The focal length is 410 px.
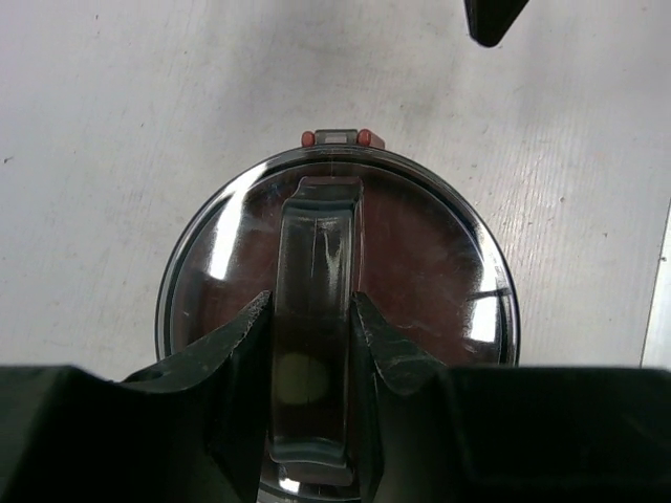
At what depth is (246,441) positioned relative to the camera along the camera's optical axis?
0.087 meters

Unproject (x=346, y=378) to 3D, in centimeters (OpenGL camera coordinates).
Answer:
(0.6, -3.7, -12.3)

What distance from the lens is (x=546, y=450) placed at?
30 mm

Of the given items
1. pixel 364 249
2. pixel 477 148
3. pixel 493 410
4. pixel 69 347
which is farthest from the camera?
pixel 69 347

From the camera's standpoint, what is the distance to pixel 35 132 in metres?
0.364

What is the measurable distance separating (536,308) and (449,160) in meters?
0.123

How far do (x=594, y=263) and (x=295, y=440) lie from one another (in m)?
0.261

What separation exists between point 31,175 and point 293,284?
13.76 inches

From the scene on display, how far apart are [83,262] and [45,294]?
0.044 meters

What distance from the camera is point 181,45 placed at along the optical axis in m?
0.352

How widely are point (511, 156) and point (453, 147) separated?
1.66 inches

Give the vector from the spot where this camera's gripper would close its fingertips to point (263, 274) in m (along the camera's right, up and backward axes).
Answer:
(-0.021, 0.009, -0.019)

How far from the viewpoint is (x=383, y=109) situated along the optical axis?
12.60 inches

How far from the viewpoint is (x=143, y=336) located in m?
0.328

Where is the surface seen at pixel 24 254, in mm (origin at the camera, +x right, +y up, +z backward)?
(-262, 1, -353)

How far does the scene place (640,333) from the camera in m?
0.276

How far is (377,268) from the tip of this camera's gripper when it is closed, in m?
0.032

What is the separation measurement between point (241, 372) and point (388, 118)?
276mm

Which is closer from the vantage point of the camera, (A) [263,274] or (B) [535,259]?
(A) [263,274]

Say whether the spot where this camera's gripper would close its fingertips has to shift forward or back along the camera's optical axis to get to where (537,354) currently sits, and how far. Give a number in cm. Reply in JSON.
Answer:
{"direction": "forward", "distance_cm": 13.5}

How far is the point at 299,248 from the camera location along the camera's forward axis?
0.435 ft

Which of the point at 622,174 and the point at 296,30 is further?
the point at 296,30

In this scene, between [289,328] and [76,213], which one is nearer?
[289,328]

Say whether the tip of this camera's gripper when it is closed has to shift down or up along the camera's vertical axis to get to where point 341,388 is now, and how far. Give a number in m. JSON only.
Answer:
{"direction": "down", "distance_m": 0.023}

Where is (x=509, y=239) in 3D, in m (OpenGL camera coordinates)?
(0.131, 0.012, -0.296)

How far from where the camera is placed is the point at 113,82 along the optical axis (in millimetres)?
358

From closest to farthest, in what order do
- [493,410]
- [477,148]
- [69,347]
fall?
[493,410]
[477,148]
[69,347]
